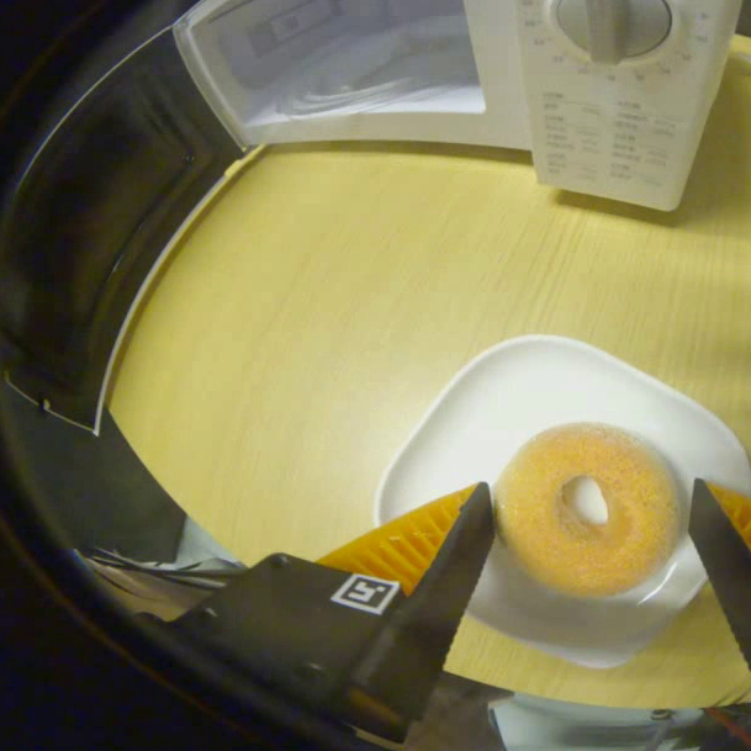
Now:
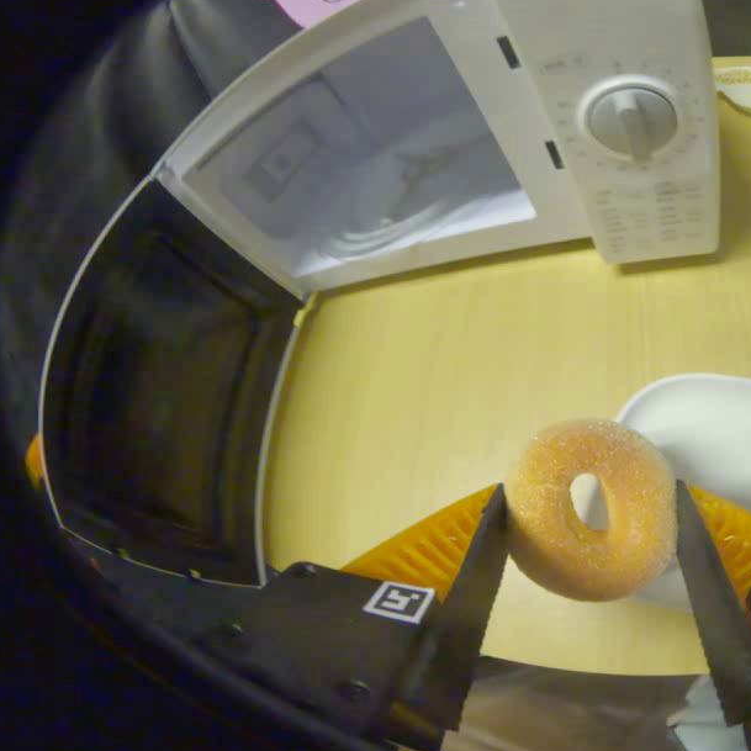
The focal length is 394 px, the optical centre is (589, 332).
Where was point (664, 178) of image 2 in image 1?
[632, 97]
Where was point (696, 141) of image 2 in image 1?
[687, 64]
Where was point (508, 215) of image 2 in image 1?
[459, 104]
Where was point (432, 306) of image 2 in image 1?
[349, 186]
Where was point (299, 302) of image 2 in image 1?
[239, 152]
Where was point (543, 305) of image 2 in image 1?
[451, 211]
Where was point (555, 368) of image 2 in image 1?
[427, 283]
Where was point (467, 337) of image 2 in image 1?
[363, 226]
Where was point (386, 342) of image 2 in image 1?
[293, 213]
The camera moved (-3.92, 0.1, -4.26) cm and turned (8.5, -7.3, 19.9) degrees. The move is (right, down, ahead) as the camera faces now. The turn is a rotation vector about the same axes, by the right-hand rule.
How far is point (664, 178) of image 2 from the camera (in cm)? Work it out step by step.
Same point in image 1: (632, 97)
Lens distortion: too large to triangulate
Depth ≈ 19.1 cm
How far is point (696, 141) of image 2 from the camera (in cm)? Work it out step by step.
Same point in image 1: (687, 64)
Lens distortion: too large to triangulate
Depth ≈ 16.7 cm
